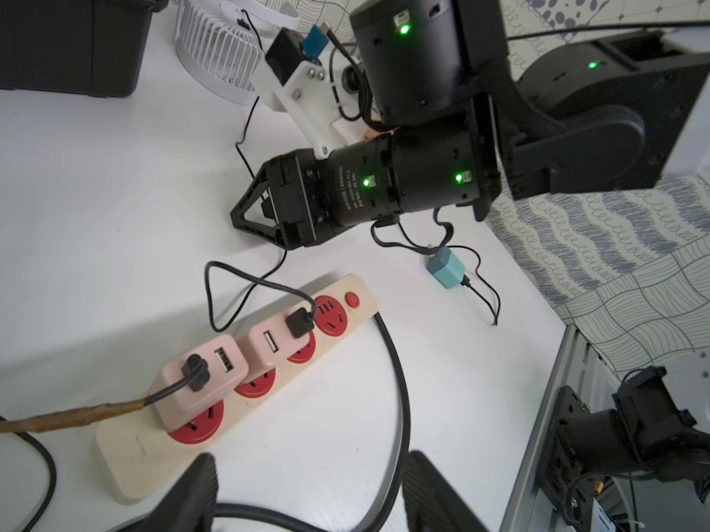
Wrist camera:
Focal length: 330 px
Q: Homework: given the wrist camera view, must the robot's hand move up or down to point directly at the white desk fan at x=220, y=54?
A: up
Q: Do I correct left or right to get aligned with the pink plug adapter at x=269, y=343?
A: left
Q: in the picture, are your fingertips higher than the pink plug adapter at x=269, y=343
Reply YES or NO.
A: NO
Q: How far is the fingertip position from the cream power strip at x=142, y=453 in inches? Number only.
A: 5
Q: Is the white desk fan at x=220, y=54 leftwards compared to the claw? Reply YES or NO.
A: YES
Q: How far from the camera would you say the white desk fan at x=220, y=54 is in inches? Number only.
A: 15
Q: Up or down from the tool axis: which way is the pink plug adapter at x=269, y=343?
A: down
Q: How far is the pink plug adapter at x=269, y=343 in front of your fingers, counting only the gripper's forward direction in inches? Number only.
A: 4
